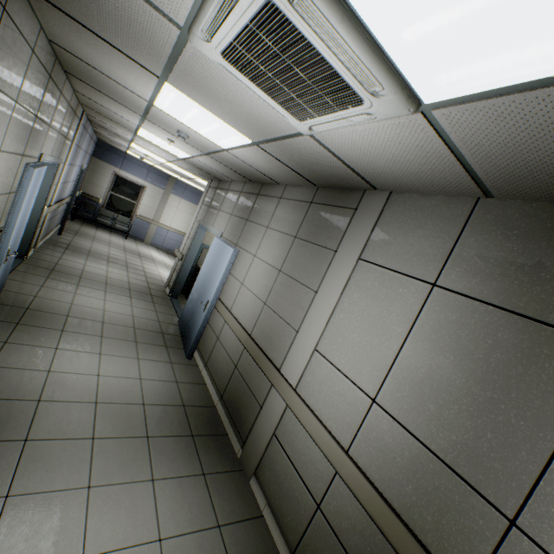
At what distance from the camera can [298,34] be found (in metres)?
1.18

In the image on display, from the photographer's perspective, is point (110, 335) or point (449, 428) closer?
point (449, 428)

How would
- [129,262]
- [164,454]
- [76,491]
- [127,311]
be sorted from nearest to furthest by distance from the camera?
1. [76,491]
2. [164,454]
3. [127,311]
4. [129,262]

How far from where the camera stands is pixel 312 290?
10.1ft

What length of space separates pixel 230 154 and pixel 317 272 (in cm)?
218

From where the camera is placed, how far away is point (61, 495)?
2.09 metres

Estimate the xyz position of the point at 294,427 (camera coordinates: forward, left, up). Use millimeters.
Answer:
(2701, -173, -1465)

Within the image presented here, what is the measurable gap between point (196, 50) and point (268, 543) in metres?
3.85

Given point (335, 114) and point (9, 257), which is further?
point (9, 257)

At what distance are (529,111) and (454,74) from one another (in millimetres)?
342

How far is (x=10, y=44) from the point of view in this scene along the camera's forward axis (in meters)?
2.15

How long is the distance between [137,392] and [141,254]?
819cm

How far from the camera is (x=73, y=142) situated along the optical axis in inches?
235

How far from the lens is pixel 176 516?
230 cm

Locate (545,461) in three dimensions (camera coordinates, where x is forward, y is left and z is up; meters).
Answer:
(1.38, -1.34, -0.92)

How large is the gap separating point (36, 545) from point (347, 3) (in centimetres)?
337

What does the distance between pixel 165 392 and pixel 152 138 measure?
472 cm

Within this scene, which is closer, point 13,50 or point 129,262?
point 13,50

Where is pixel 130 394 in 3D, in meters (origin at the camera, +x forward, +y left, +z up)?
(3.39, 1.80, -1.44)

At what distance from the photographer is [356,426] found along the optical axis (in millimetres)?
2211

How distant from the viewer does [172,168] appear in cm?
903

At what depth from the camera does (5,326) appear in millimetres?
3564

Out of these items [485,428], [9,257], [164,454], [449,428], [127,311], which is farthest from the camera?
[127,311]
